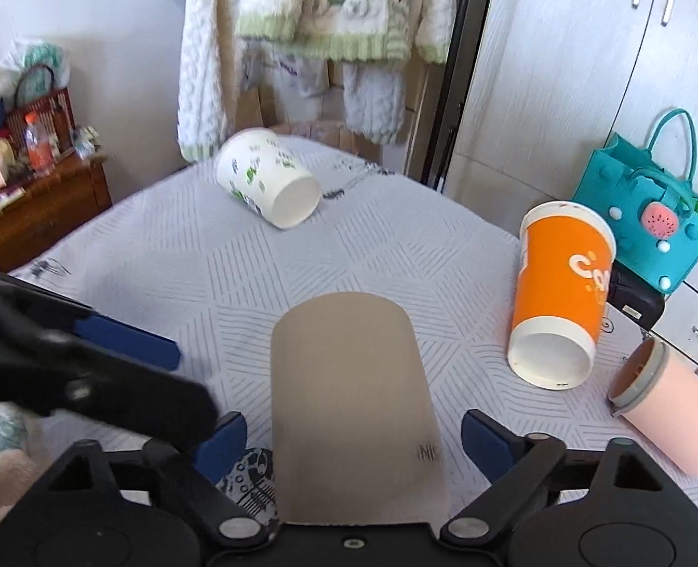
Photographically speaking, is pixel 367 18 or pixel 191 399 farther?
pixel 367 18

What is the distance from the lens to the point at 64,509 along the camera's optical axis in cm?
4.6

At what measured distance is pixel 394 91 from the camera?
96.1 cm

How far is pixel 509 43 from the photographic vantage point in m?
0.713

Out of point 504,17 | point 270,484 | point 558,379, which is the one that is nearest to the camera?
point 270,484

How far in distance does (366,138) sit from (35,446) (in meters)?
1.126

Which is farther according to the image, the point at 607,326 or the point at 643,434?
the point at 607,326

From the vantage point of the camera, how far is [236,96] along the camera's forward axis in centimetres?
88.6

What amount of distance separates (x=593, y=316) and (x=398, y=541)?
226mm

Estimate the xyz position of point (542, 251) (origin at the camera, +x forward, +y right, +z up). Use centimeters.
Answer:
(26.0, 14.2, 2.7)

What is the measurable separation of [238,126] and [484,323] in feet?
4.237

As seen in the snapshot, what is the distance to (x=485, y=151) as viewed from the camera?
0.903 meters

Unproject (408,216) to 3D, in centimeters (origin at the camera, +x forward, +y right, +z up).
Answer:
(36.1, 5.6, 6.4)

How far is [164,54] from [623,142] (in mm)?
1420

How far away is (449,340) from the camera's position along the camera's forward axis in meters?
0.261

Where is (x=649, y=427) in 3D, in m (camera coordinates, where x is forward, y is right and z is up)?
(0.197, 0.214, -0.094)

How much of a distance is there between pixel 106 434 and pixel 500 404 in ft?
0.803

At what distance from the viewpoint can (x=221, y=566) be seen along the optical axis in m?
0.043

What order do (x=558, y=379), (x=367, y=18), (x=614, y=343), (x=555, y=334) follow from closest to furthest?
1. (x=555, y=334)
2. (x=558, y=379)
3. (x=614, y=343)
4. (x=367, y=18)

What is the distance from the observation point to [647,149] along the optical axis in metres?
0.610

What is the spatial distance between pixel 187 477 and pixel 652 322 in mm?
906

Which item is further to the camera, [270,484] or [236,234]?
[236,234]

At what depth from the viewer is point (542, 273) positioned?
0.801 ft
